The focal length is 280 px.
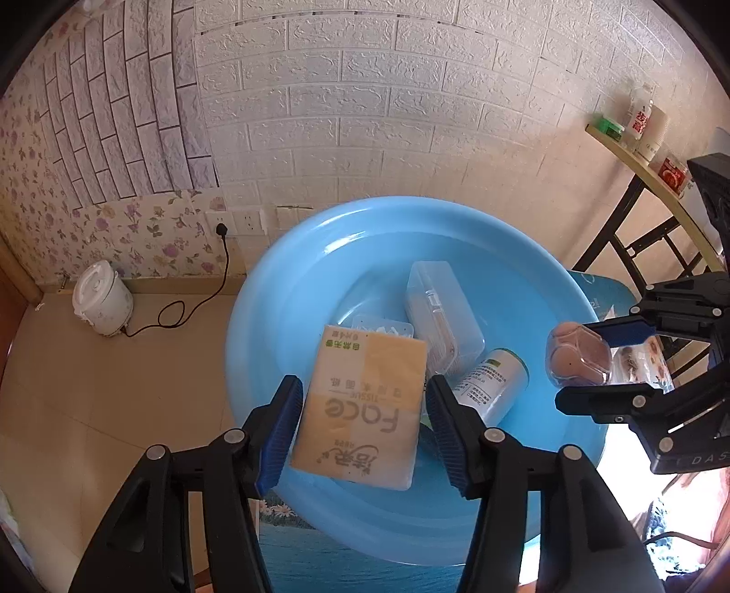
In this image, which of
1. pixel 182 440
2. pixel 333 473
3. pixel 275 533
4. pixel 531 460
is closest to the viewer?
pixel 531 460

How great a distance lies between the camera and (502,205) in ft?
2.10

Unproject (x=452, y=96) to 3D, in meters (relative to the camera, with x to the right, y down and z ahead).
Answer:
(0.176, -0.426, 0.421)

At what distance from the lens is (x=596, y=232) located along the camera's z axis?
67.3 cm

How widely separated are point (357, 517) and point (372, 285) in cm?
19.0

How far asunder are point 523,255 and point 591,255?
26.84 inches

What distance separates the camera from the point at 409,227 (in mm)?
232

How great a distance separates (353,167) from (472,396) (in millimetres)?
556

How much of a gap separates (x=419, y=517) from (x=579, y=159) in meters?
0.81

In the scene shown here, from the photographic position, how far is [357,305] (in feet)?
0.82

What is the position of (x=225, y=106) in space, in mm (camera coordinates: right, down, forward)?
(-289, -422, 415)

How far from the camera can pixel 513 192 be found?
1.982 feet

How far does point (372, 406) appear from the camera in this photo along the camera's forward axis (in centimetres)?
10.1

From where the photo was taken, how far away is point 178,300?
0.89m

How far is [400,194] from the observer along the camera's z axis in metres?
0.63

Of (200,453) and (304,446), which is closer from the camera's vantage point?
(200,453)

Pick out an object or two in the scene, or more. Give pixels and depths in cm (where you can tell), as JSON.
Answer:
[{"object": "side table", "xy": [639, 155]}, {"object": "white rice cooker", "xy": [103, 299]}, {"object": "yellow tissue pack", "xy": [365, 402], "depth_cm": 10.2}, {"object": "blue basin", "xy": [256, 319], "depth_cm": 14.9}]

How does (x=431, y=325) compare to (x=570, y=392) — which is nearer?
(x=570, y=392)
